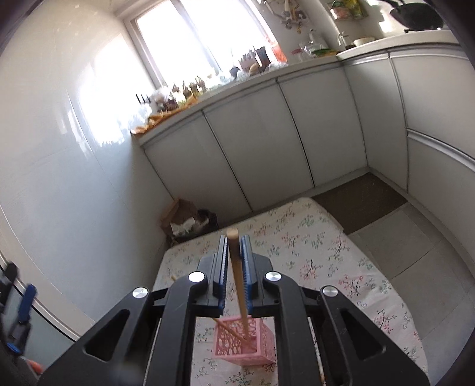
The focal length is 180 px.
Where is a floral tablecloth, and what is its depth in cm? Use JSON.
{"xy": [312, 252], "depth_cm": 40.4}
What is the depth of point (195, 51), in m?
1.168
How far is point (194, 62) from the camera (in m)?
1.216
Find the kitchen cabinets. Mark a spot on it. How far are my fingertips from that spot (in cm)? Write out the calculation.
Where the fingertips would meet: at (235, 247), depth ≈ 12.9 cm
Kitchen cabinets: at (261, 134), depth ≈ 86.9 cm
Ahead = object depth − fingertip depth = 86.9 − 12.9 = 74.0 cm
Right of the fingertips ≈ 13.2 cm
Down from the fingertips ≈ -34.8 cm
Distance = √(ahead² + right² + down²) = √(74.0² + 13.2² + (-34.8)²) = 82.8 cm
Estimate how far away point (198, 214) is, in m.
0.886
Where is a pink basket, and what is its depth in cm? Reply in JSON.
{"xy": [243, 341], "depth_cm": 23.3}
